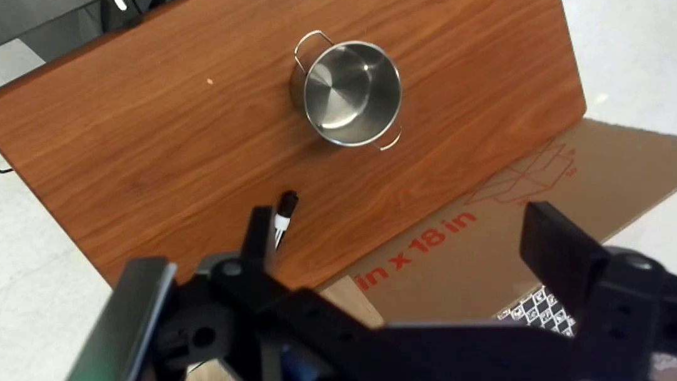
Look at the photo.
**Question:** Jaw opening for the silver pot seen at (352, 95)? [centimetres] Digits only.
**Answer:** 9.6

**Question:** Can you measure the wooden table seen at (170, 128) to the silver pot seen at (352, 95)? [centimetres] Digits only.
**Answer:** 17.9

